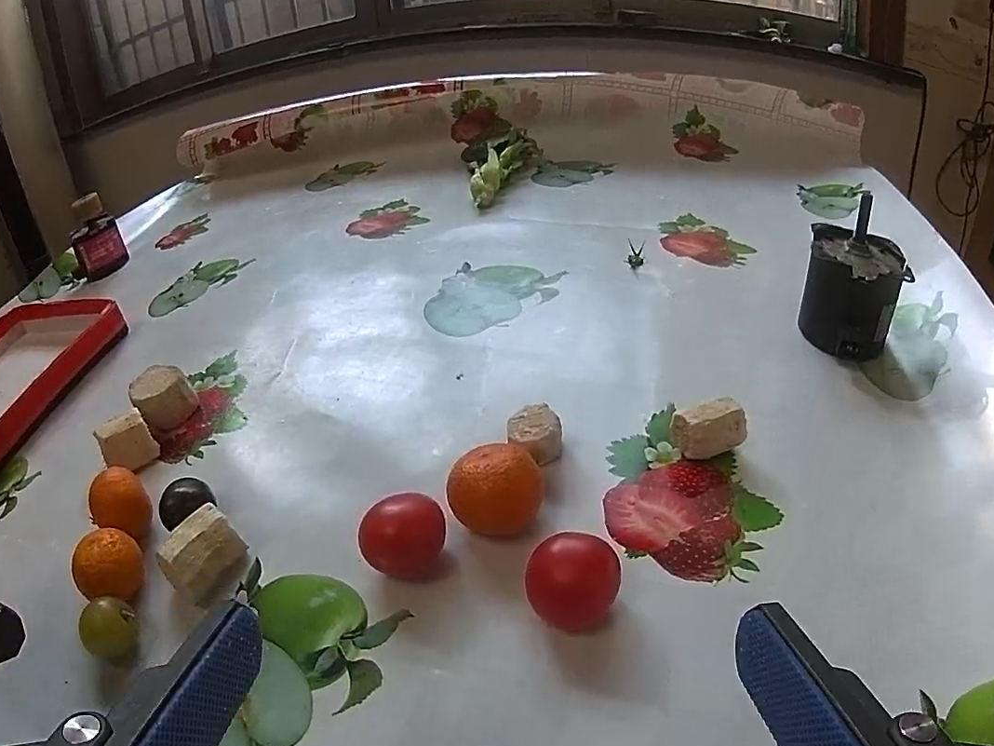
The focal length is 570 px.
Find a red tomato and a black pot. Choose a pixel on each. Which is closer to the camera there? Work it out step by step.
Red tomato: at (571, 578), depth ≈ 18.1 cm
Black pot: at (845, 313), depth ≈ 26.8 cm
Depths: 18.1 < 26.8
Closer: red tomato
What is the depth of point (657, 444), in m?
0.253
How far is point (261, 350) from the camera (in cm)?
34.1
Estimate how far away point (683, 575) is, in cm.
20.3
